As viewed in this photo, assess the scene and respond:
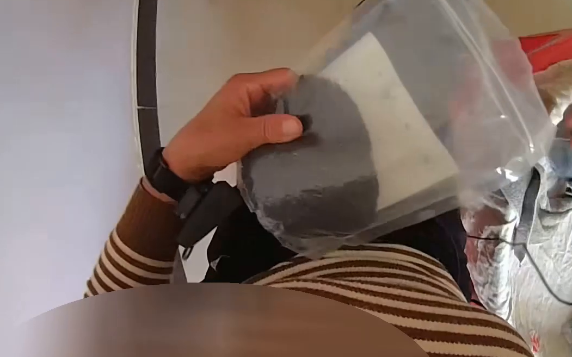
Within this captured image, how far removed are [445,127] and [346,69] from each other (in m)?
0.10

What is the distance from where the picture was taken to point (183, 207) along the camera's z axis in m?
0.29

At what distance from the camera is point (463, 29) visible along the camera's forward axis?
18.5 cm

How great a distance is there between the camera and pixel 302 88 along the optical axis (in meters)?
0.27

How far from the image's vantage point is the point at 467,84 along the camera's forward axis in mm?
196

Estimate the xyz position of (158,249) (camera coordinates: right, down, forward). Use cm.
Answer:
(-12.2, 6.3, 29.5)

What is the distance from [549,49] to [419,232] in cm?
45.1

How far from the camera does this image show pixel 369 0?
226mm

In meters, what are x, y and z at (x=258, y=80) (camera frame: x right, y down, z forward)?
(-0.026, -0.086, 0.287)

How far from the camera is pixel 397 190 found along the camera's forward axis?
268 mm

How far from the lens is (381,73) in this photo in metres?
0.24

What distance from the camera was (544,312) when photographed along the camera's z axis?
0.51 meters

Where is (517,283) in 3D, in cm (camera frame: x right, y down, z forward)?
(42.7, 20.2, 49.8)

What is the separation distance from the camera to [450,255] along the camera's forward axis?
1.189ft
